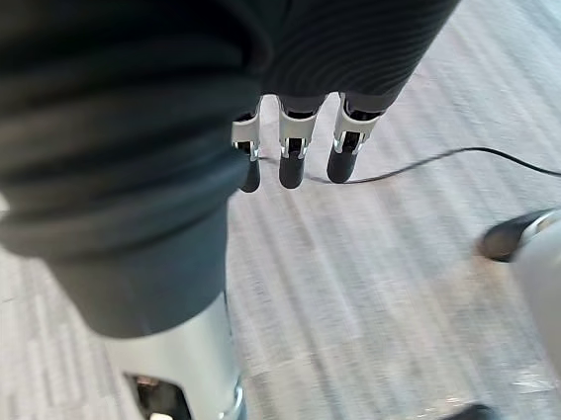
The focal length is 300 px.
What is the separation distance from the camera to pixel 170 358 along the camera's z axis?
6.7 centimetres

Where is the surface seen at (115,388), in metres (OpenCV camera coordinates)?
(-0.387, 0.419, 0.684)

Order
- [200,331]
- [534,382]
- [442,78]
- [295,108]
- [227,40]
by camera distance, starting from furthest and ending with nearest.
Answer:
[442,78]
[534,382]
[295,108]
[200,331]
[227,40]

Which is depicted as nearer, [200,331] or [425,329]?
[200,331]

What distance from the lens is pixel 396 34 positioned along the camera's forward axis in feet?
0.22

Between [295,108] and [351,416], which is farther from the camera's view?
[351,416]

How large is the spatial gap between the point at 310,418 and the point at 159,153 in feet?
2.04

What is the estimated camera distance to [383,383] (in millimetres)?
511

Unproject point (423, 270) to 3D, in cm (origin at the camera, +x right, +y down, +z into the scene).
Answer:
(24.7, 10.4, 52.3)

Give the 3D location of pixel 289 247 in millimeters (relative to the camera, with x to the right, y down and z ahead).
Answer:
(18, 75, 599)

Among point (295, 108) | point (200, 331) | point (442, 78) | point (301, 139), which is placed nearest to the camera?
point (200, 331)

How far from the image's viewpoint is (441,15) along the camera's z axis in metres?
0.07

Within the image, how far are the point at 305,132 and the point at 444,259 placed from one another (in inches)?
18.48

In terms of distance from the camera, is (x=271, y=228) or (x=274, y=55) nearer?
(x=274, y=55)

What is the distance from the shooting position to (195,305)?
0.220 ft

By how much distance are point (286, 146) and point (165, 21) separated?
123mm

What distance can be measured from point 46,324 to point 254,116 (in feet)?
3.23

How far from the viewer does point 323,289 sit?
1.856 ft

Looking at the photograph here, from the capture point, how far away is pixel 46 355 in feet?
2.56

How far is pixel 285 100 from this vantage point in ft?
0.36

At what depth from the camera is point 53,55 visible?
3.9cm

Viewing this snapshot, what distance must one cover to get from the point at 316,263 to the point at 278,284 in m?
0.09

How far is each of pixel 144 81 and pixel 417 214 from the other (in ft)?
1.85
